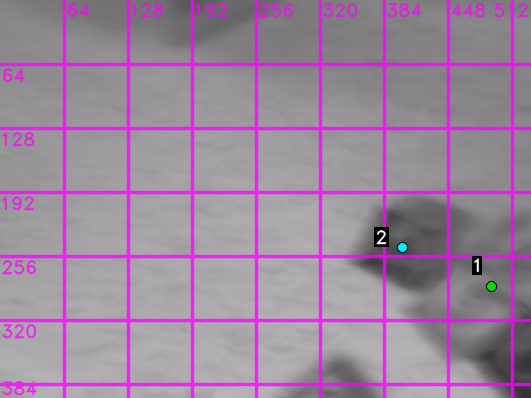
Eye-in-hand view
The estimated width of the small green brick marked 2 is 3.4 centimetres.
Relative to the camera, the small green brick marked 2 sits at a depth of 28.2 centimetres.
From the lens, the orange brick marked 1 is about 26.2 centimetres away.
